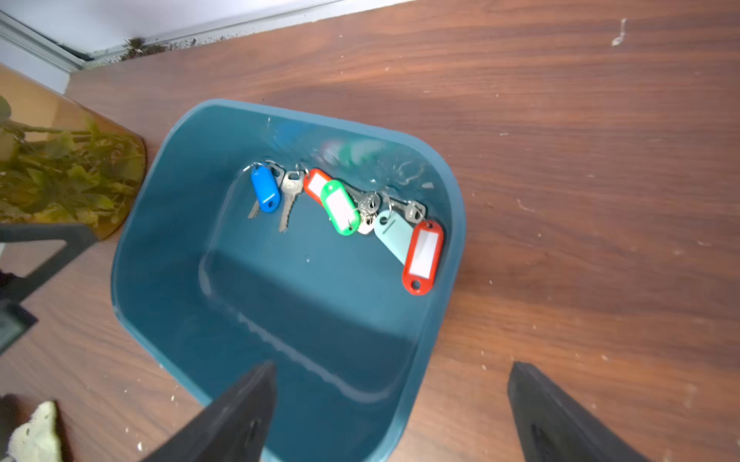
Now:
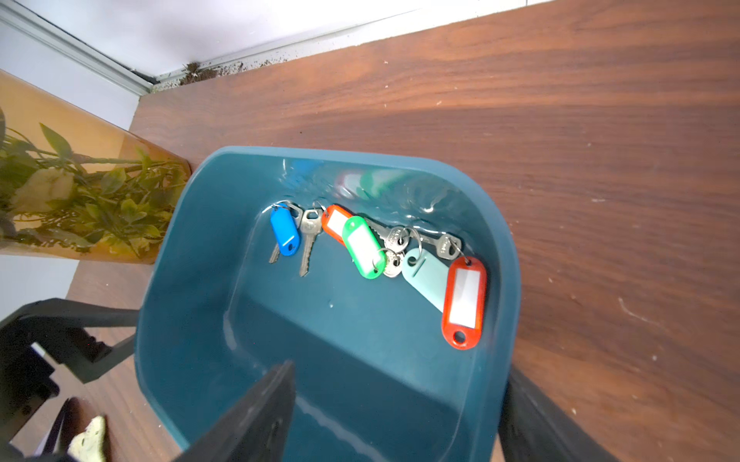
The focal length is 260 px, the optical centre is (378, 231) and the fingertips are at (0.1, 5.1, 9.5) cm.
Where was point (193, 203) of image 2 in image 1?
[174, 154]
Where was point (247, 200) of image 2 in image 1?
[229, 156]
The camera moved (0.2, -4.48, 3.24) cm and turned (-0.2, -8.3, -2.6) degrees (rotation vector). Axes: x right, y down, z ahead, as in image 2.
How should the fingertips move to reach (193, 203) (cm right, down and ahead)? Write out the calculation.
Same point in image 1: (174, 154)
Lens distortion: small, but non-square pixels can throw off triangulation
Depth by eye ~ 20.4 cm
Right of the camera ~ -14.7 cm
Down from the camera ~ -2.1 cm
Offset = (right, down, depth) - fingertips = (-14.7, -2.1, 20.4) - (0.1, 5.1, 9.5) = (-14.8, -7.2, 10.9) cm
Between the fingers? no
